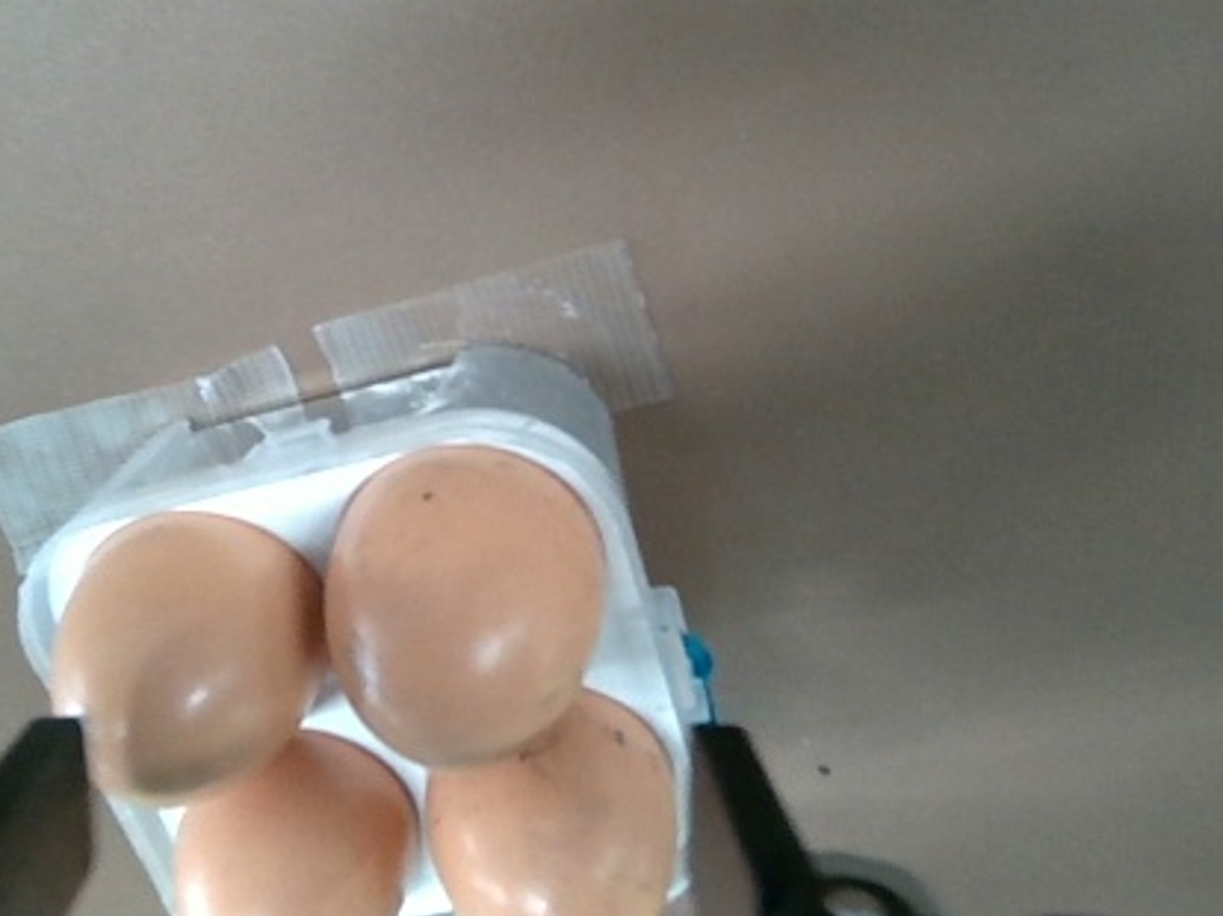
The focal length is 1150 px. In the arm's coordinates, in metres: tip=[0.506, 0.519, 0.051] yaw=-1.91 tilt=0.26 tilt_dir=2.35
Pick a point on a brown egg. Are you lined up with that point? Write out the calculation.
Brown egg: at (187, 651)
Where the gripper would land: (399, 760)
Gap right in the picture ≈ -0.029 m
Gap up in the picture ≈ 0.018 m
Picture right, in the arm's axes = (cos(yaw), sin(yaw)) = (cos(-1.91), sin(-1.91)) = (-0.333, -0.943)
Picture up, in the arm's axes = (-sin(yaw), cos(yaw)) = (0.943, -0.333)
Move = gap right × picture right + gap up × picture up = -0.029 × (-0.333, -0.943) + 0.018 × (0.943, -0.333) = (0.027, 0.021) m
Target = tip + move = (0.506, 0.519) + (0.027, 0.021) = (0.533, 0.540) m
Distance to move = √(0.027² + 0.021²) = 0.034 m
Lined up (within 0.02 m)? 0.034 ≥ 0.02, so no
